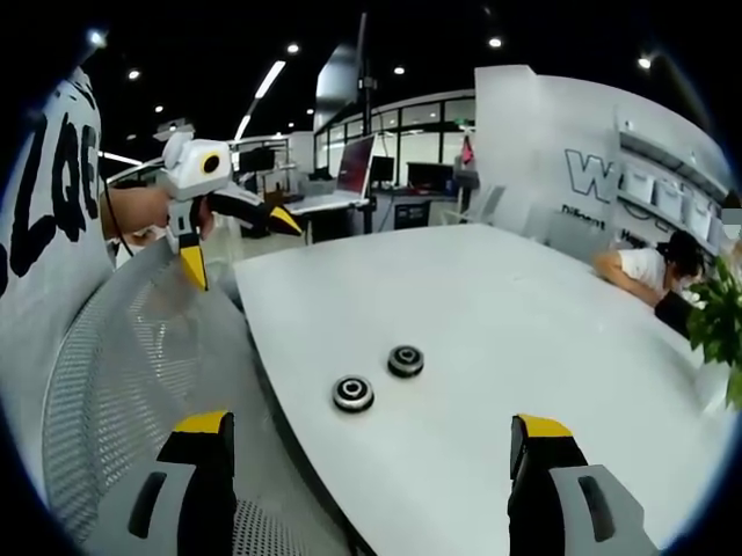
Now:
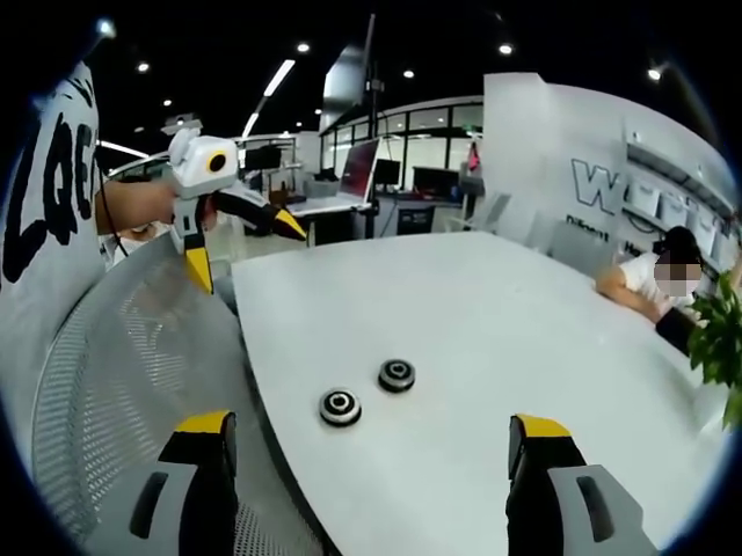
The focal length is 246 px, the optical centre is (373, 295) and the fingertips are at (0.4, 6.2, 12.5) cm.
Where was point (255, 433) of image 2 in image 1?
[267, 428]
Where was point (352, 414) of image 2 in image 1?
[365, 400]
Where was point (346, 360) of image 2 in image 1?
[352, 351]
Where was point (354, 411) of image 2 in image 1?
[366, 397]
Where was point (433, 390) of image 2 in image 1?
[440, 376]
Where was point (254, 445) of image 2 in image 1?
[266, 439]
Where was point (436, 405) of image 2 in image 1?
[443, 391]
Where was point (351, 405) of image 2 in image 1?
[364, 392]
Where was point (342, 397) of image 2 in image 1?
[355, 384]
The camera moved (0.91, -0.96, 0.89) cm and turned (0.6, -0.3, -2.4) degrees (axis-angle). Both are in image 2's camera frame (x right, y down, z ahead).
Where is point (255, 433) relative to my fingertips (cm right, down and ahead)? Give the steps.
Same point in image 1: (267, 428)
Lens distortion: too large to triangulate
Estimated depth ≈ 20.7 cm
Right of the camera ≈ -12.4 cm
Down from the camera ≈ 14.6 cm
From the fingertips = (right, down, depth) - fingertips = (-12.4, 14.6, 20.7) - (0.4, 6.2, 12.5) = (-12.8, 8.4, 8.2) cm
Between the fingers? no
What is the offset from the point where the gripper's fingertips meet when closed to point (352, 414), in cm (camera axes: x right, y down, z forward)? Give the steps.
Same point in image 1: (365, 400)
Lens distortion: too large to triangulate
Estimated depth ≈ 22.2 cm
Right of the camera ≈ -2.1 cm
Down from the camera ≈ 11.8 cm
From the fingertips = (right, down, depth) - fingertips = (-2.1, 11.8, 22.2) - (0.4, 6.2, 12.5) = (-2.5, 5.6, 9.7) cm
Between the fingers? no
